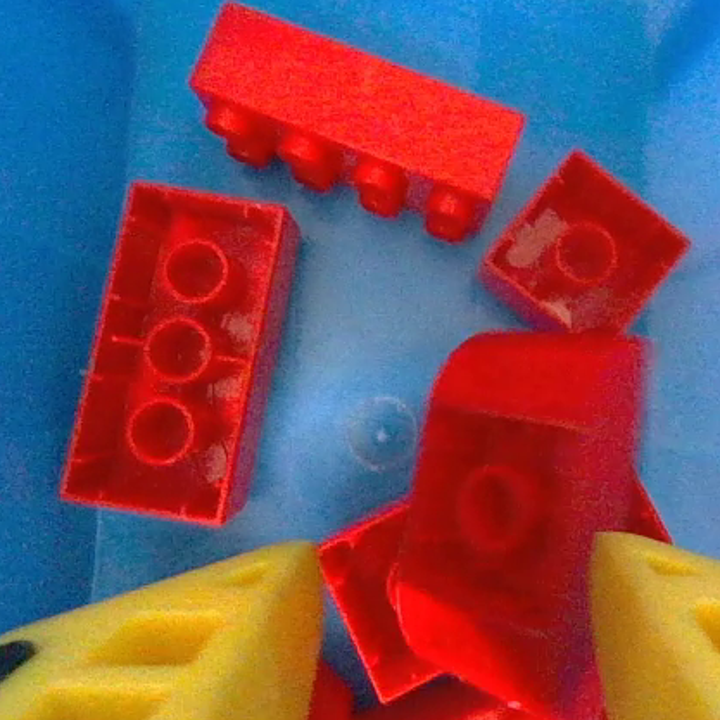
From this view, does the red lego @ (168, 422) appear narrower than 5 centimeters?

yes

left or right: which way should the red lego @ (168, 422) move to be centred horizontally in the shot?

right

